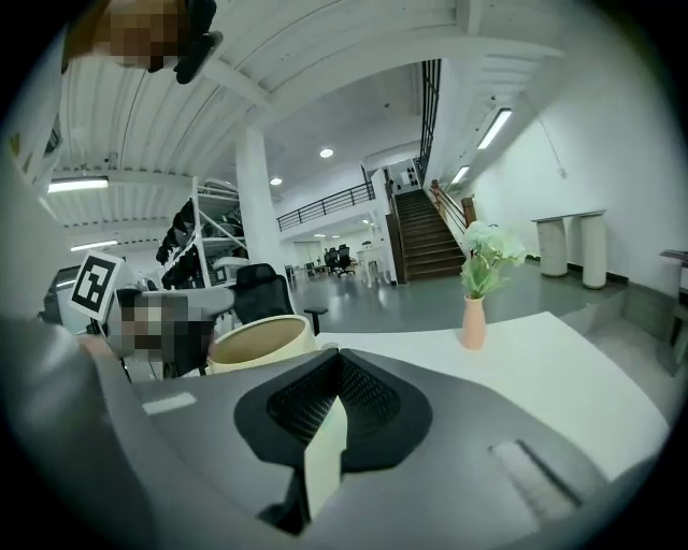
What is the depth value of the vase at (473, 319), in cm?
30.1

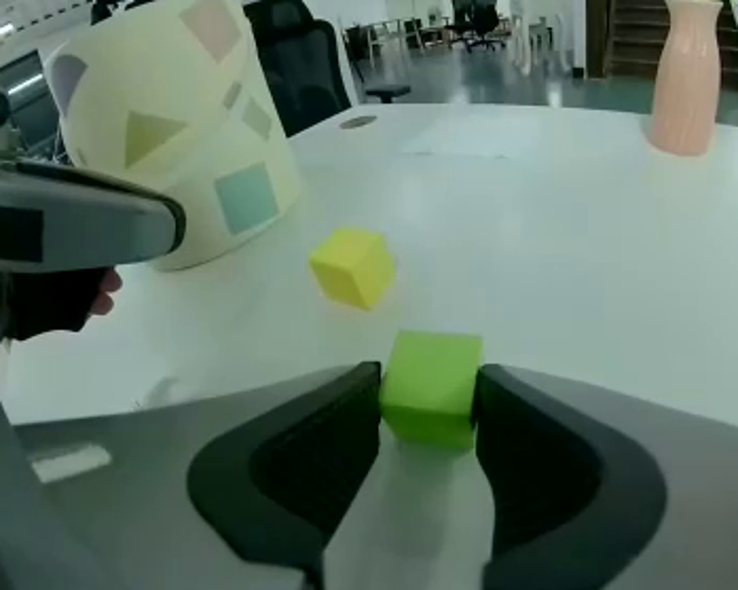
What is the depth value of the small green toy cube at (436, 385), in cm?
10.6

